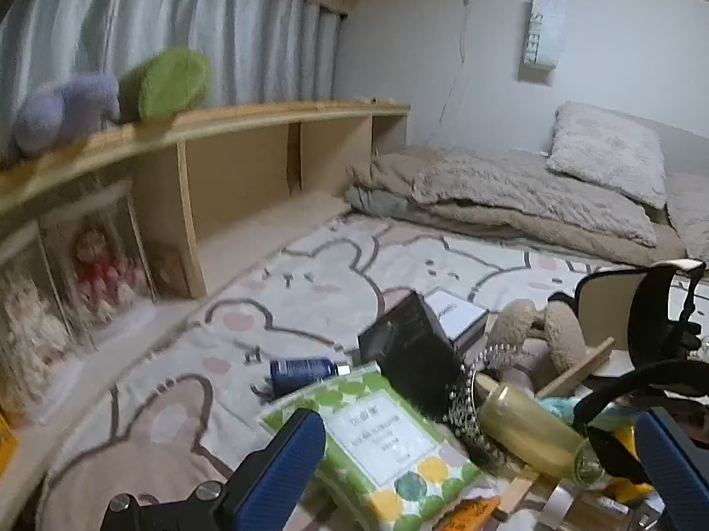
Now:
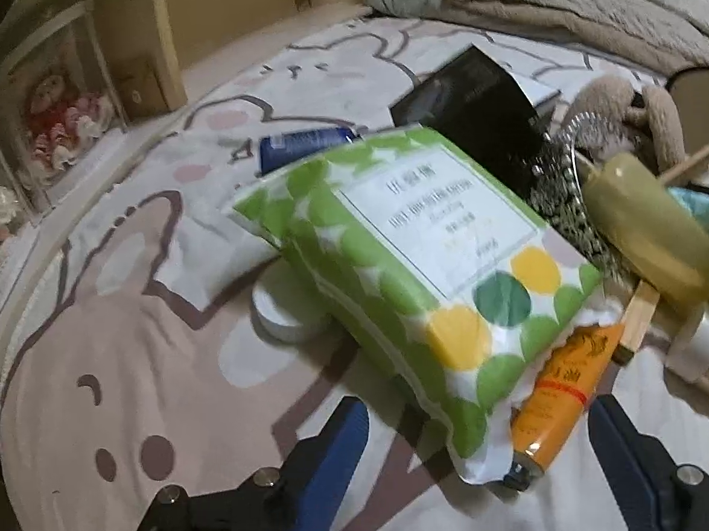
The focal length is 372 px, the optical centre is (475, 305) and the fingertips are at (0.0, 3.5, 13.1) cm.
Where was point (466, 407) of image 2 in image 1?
out of view
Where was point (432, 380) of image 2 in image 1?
[373, 525]
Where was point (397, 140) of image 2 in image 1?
[357, 386]
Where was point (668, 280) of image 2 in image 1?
[544, 464]
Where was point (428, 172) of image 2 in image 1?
[373, 412]
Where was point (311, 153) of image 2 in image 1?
[306, 384]
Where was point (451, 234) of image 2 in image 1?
[384, 451]
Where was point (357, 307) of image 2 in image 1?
[336, 486]
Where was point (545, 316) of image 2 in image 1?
[435, 495]
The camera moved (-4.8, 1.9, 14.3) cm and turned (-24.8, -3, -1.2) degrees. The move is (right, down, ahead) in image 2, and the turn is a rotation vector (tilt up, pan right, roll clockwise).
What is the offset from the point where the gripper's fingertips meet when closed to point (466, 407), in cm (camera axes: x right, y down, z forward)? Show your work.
Match in image 1: out of view, so can't triangulate
Estimated depth ≈ 13.2 cm
Right of the camera = (x - centre x) * depth / focal length = (466 - 475) * 13.2 / 372 = -0.3 cm
Down from the camera = (y - centre y) * depth / focal length = (407 - 305) * 13.2 / 372 = 3.6 cm
From the fingertips = (right, down, depth) - fingertips = (-0.3, 3.6, 13.2) - (0.0, 3.5, 13.1) = (-0.3, 0.1, 0.1) cm
If I closed now, would that point be between the fingertips? yes
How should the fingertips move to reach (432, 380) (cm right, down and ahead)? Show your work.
Match in image 1: (373, 525)
Lens distortion: too large to triangulate
Estimated depth ≈ 13.8 cm
Right of the camera = (x - centre x) * depth / focal length = (432 - 475) * 13.8 / 372 = -1.6 cm
Down from the camera = (y - centre y) * depth / focal length = (380 - 305) * 13.8 / 372 = 2.8 cm
From the fingertips = (right, down, depth) - fingertips = (-1.6, 2.8, 13.8) - (0.0, 3.5, 13.1) = (-1.6, -0.7, 0.7) cm
If I closed now, would that point be between the fingertips? maybe
